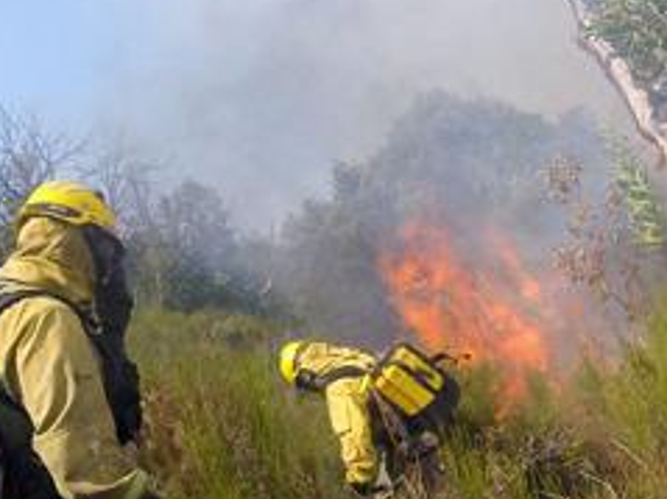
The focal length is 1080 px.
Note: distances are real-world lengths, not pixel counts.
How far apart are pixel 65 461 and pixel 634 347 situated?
3.75 metres

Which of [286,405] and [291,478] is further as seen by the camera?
[286,405]

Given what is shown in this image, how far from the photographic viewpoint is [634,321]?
6.85 m

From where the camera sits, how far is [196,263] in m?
18.2

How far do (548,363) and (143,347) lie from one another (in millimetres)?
3944

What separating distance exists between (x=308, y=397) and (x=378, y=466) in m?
1.50

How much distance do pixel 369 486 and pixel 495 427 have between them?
174cm

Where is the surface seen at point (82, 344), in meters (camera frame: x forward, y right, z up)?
(3.01, -0.67, -0.26)

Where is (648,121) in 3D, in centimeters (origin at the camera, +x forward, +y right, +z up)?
(1062, 317, 129)

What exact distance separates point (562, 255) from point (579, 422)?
283 cm

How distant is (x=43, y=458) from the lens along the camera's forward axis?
2.84 metres

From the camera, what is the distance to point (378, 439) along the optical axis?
18.3ft

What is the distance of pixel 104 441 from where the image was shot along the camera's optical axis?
9.45 ft

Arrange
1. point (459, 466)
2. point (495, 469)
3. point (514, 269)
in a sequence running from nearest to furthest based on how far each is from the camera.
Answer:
point (495, 469) < point (459, 466) < point (514, 269)

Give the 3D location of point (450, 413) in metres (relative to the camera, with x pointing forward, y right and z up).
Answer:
(5.59, 0.62, -0.87)

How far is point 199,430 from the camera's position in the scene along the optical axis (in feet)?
15.0

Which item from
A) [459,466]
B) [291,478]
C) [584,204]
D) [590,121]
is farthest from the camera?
[590,121]

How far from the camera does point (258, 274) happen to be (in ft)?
62.1

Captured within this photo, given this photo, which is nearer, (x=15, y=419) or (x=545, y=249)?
(x=15, y=419)

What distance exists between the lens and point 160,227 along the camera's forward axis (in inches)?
806

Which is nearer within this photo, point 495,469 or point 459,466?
point 495,469

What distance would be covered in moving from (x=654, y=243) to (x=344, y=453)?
437 centimetres

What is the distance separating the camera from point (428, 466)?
5.36 m
